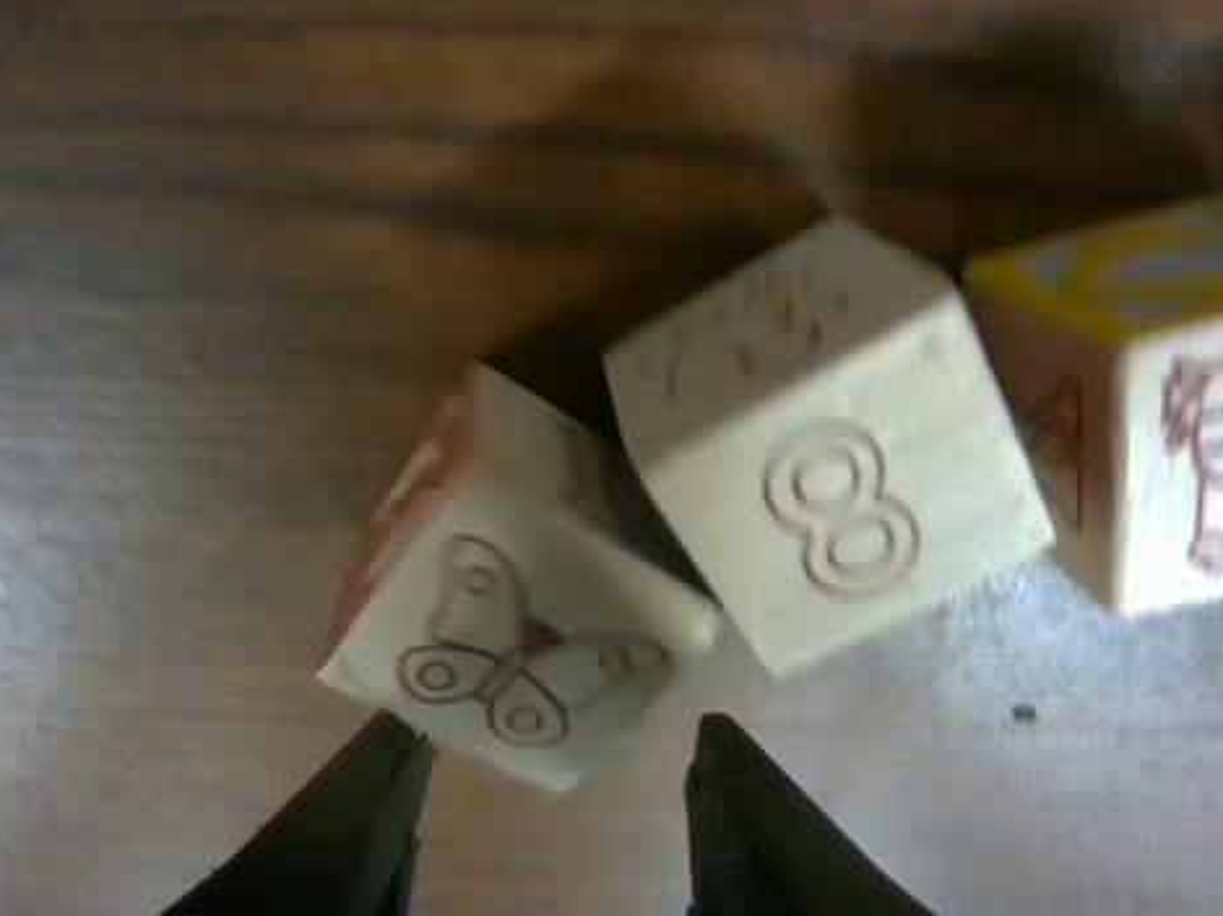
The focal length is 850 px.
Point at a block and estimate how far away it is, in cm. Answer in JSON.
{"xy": [826, 448], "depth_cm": 7.4}
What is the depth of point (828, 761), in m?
0.130
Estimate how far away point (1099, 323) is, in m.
0.076
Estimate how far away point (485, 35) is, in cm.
8.7
